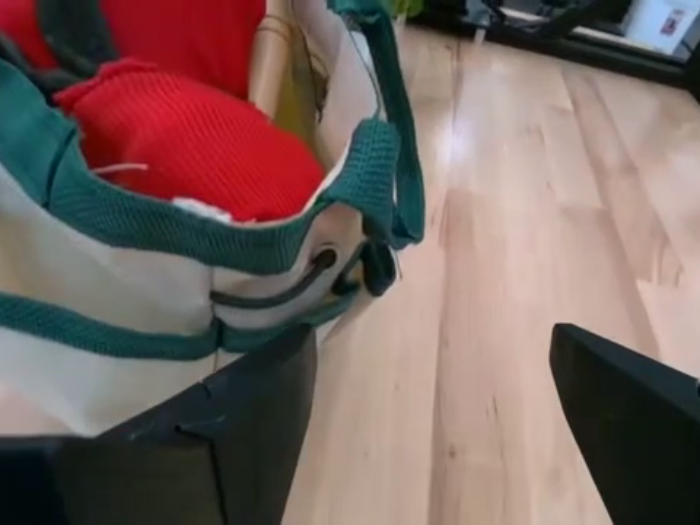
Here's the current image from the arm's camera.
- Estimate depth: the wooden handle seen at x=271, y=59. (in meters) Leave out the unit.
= 0.181
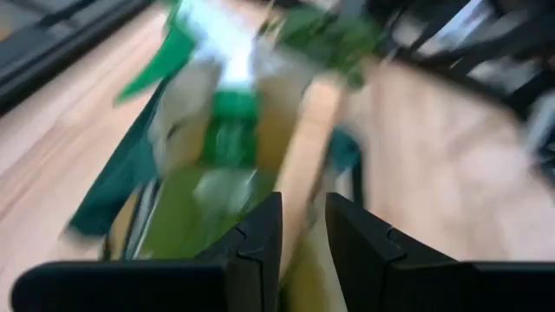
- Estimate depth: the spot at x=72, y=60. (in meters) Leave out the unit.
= 0.315
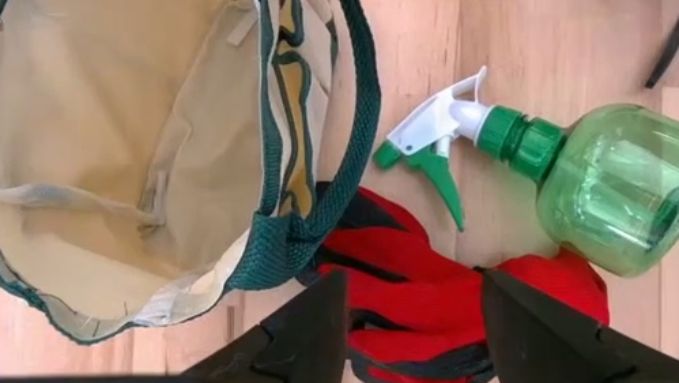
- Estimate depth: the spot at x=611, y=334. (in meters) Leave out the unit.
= 0.066
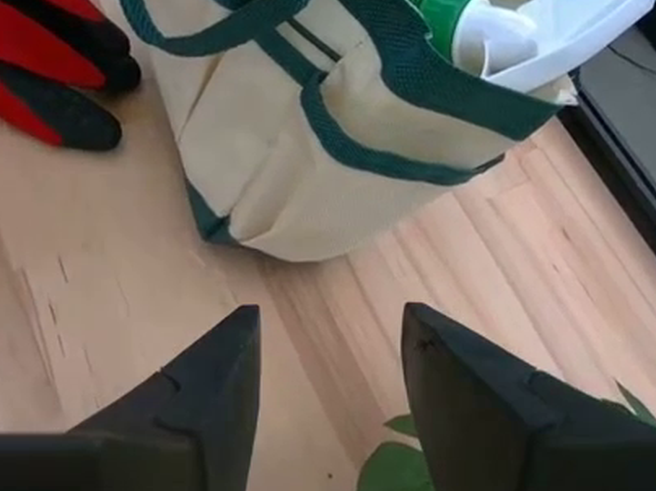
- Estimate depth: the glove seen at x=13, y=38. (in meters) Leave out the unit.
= 0.238
